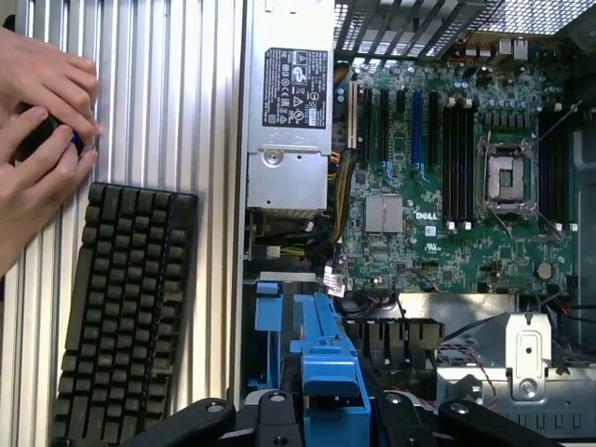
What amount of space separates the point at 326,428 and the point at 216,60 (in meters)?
0.461

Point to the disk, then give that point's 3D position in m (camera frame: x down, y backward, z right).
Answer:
(329, 358), at (0.041, -0.113, 0.010)

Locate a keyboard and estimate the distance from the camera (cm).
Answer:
[121,307], 41.0 cm

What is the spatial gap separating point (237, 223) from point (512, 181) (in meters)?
0.358

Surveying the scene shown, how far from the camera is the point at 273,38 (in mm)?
291

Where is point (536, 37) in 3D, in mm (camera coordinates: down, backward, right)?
(-223, -424, 281)

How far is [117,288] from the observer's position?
407mm

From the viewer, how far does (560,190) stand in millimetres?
453

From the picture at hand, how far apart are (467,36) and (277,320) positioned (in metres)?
0.381

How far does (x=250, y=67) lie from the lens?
0.948ft

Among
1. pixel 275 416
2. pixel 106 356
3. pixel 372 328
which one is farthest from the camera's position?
pixel 106 356

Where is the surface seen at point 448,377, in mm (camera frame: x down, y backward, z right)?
(143, -348, 144)

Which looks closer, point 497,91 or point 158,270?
point 158,270

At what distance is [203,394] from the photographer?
43.9 cm

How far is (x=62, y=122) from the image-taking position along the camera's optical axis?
40.3cm

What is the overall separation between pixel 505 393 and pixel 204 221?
0.371 m

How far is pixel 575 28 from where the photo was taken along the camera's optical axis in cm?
40.0

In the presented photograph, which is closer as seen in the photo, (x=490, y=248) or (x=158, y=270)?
(x=158, y=270)

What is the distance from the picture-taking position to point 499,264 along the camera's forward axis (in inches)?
17.13
